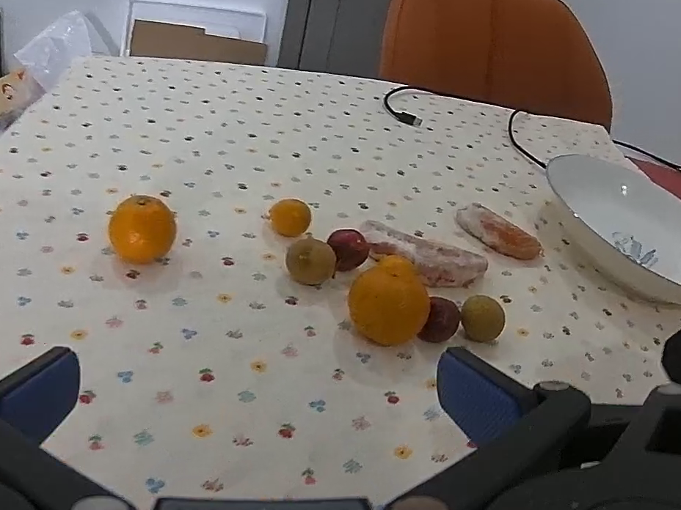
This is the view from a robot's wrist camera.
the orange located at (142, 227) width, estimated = 38 mm
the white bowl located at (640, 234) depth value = 425 mm
